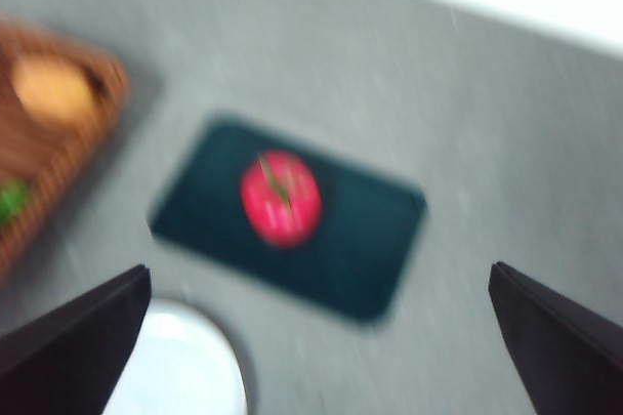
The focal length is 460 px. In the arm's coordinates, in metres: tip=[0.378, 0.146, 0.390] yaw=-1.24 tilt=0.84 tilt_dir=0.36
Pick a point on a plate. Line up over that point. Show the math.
Plate: at (183, 374)
Where the gripper would land: (327, 367)
Gap right in the picture ≈ -0.134 m
Gap up in the picture ≈ -0.007 m
Picture right, in the arm's axes = (cos(yaw), sin(yaw)) = (cos(-1.24), sin(-1.24)) = (0.325, -0.946)
Picture up, in the arm's axes = (-sin(yaw), cos(yaw)) = (0.946, 0.325)
Move = gap right × picture right + gap up × picture up = -0.134 × (0.325, -0.946) + (-0.007) × (0.946, 0.325) = (-0.050, 0.124) m
Target = tip + move = (0.378, 0.146) + (-0.050, 0.124) = (0.328, 0.270) m
Length of the move = √((-0.050)² + 0.124²) = 0.134 m
Lined up already (within 0.02 m)? 0.134 ≥ 0.02, so no
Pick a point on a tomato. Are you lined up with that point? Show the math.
Tomato: at (281, 198)
Where the gripper would land: (327, 367)
Gap right in the picture ≈ -0.043 m
Gap up in the picture ≈ 0.140 m
Picture right, in the arm's axes = (cos(yaw), sin(yaw)) = (cos(-1.24), sin(-1.24)) = (0.325, -0.946)
Picture up, in the arm's axes = (-sin(yaw), cos(yaw)) = (0.946, 0.325)
Move = gap right × picture right + gap up × picture up = -0.043 × (0.325, -0.946) + 0.140 × (0.946, 0.325) = (0.118, 0.086) m
Target = tip + move = (0.378, 0.146) + (0.118, 0.086) = (0.496, 0.232) m
Length of the move = √(0.118² + 0.086²) = 0.146 m
Lined up (within 0.02 m)? 0.146 ≥ 0.02, so no
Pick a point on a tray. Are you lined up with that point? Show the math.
Tray: at (363, 256)
Where the gripper would land: (327, 367)
Gap right in the picture ≈ 0.037 m
Gap up in the picture ≈ 0.105 m
Picture right, in the arm's axes = (cos(yaw), sin(yaw)) = (cos(-1.24), sin(-1.24)) = (0.325, -0.946)
Picture up, in the arm's axes = (-sin(yaw), cos(yaw)) = (0.946, 0.325)
Move = gap right × picture right + gap up × picture up = 0.037 × (0.325, -0.946) + 0.105 × (0.946, 0.325) = (0.111, -0.001) m
Target = tip + move = (0.378, 0.146) + (0.111, -0.001) = (0.489, 0.145) m
Length of the move = √(0.111² + (-0.001)²) = 0.111 m
Lined up (within 0.02 m)? 0.111 ≥ 0.02, so no
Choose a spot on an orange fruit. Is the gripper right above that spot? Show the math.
Orange fruit: at (53, 89)
Where the gripper would land: (327, 367)
Gap right in the picture ≈ -0.271 m
Gap up in the picture ≈ 0.246 m
Picture right, in the arm's axes = (cos(yaw), sin(yaw)) = (cos(-1.24), sin(-1.24)) = (0.325, -0.946)
Picture up, in the arm's axes = (-sin(yaw), cos(yaw)) = (0.946, 0.325)
Move = gap right × picture right + gap up × picture up = -0.271 × (0.325, -0.946) + 0.246 × (0.946, 0.325) = (0.145, 0.336) m
Target = tip + move = (0.378, 0.146) + (0.145, 0.336) = (0.523, 0.482) m
Length of the move = √(0.145² + 0.336²) = 0.366 m
Lined up (within 0.02 m)? 0.366 ≥ 0.02, so no
